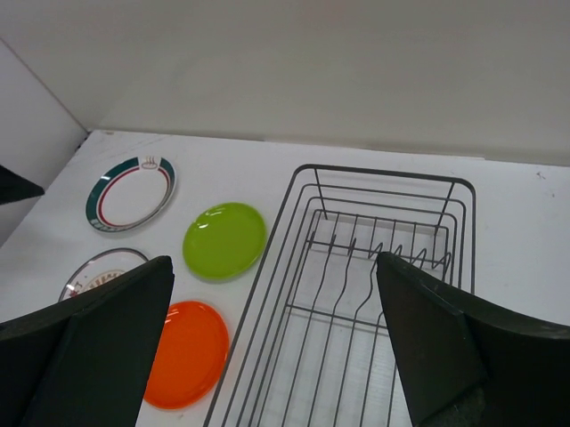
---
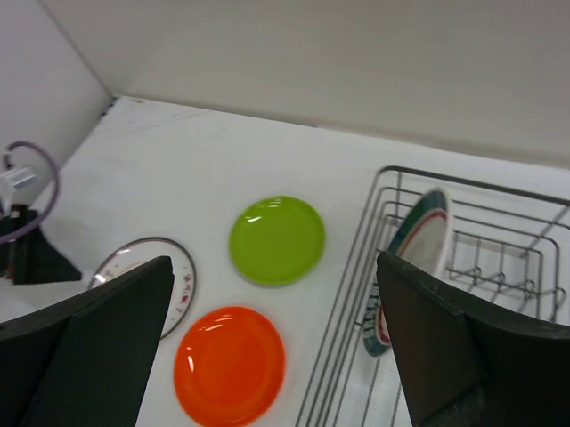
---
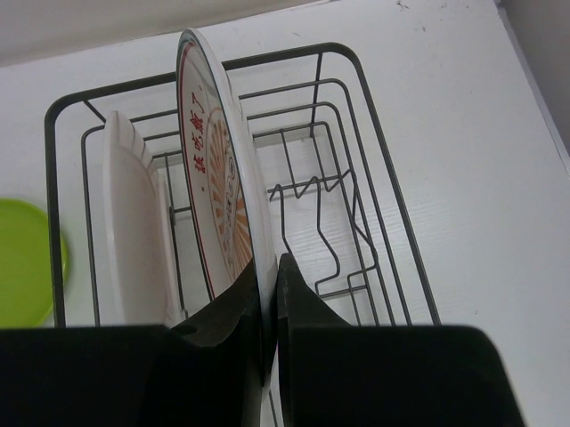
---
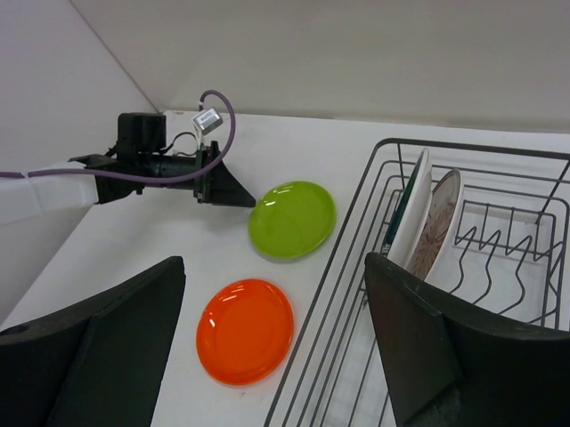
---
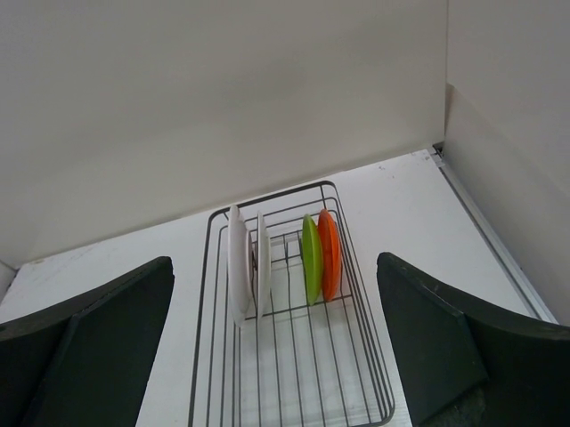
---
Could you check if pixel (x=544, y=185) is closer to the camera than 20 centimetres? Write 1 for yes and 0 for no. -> 0
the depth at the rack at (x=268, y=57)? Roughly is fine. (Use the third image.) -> About 28 centimetres.
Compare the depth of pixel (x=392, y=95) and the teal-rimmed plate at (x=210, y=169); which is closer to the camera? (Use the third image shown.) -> The teal-rimmed plate at (x=210, y=169).
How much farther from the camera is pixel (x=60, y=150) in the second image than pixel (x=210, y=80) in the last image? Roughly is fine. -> 11 centimetres.
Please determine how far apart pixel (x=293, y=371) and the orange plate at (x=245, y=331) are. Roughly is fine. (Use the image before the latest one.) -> About 9 centimetres.
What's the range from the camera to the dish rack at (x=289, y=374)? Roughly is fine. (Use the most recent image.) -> About 53 centimetres.
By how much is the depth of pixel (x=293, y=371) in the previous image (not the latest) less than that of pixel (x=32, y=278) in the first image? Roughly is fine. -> 21 centimetres.
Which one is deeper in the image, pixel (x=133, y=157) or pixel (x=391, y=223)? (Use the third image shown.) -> Pixel (x=391, y=223).
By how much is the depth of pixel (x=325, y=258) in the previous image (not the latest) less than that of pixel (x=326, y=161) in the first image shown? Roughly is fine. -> 14 centimetres.
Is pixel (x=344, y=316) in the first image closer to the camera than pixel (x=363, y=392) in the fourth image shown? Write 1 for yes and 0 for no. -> 0
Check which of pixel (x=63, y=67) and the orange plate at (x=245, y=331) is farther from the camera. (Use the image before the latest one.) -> Pixel (x=63, y=67).
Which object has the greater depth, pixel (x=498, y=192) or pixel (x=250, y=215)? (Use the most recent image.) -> Pixel (x=250, y=215).
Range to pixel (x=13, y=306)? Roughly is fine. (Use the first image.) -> About 64 centimetres.
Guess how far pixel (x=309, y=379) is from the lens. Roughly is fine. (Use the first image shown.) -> About 47 centimetres.
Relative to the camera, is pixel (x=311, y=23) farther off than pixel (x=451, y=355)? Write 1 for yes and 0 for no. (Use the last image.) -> 1
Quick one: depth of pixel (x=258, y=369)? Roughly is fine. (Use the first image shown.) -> About 49 centimetres.
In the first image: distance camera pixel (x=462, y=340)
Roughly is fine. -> About 8 centimetres.
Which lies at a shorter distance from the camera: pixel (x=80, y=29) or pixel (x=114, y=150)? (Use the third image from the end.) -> Pixel (x=114, y=150).
